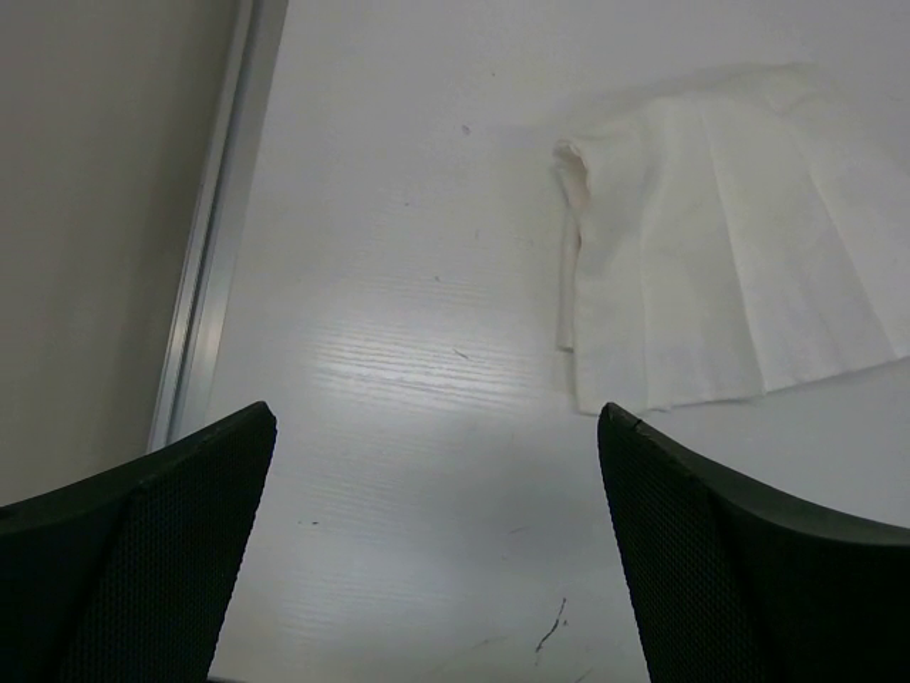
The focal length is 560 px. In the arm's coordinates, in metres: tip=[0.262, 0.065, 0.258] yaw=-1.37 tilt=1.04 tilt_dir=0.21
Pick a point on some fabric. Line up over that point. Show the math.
Fabric: pixel (737, 241)
Spot straight below the gripper: (454, 425)
Error right in the picture ~ 0.206 m
Error up in the picture ~ 0.133 m
Picture right, in the arm's axes = (cos(yaw), sin(yaw)) = (cos(-1.37), sin(-1.37)) = (0.199, -0.980)
Picture up, in the arm's axes = (-sin(yaw), cos(yaw)) = (0.980, 0.199)
Move = error right * picture right + error up * picture up = 0.206 * (0.199, -0.980) + 0.133 * (0.980, 0.199) = (0.171, -0.175) m
Target = tip + move = (0.262, 0.065) + (0.171, -0.175) = (0.433, -0.110) m
Length of the move = sqrt(0.171**2 + (-0.175)**2) = 0.245 m
Lined up before the move (within 0.02 m)? 0.245 >= 0.02, so no
